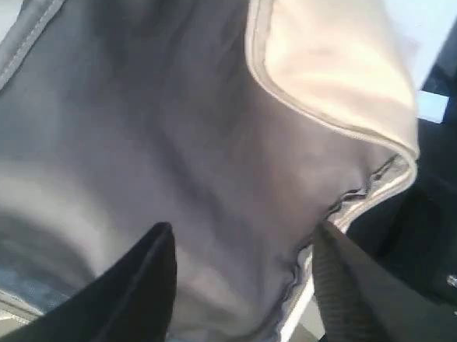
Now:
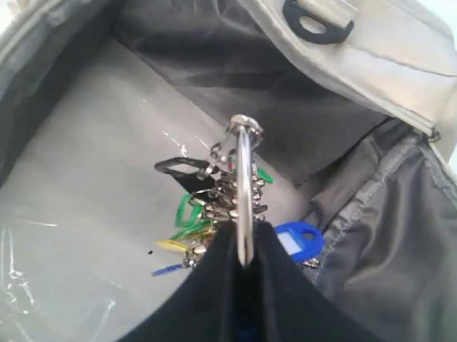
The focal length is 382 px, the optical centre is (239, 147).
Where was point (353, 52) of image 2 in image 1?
out of view
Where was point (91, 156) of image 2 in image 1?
out of view
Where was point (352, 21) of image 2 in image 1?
out of view
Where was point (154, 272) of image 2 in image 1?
out of view
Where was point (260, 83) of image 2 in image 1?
out of view
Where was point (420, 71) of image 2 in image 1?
out of view
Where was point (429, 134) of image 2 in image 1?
out of view
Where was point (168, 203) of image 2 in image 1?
out of view
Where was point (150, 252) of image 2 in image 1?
out of view
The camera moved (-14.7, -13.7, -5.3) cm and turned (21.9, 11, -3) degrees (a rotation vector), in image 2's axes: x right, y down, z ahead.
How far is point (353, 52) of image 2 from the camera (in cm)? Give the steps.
Same point in image 1: out of view, so can't triangulate
Estimated depth ~ 27.4 cm
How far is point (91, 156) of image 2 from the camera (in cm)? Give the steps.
Same point in image 1: out of view, so can't triangulate
Estimated depth ~ 30.6 cm
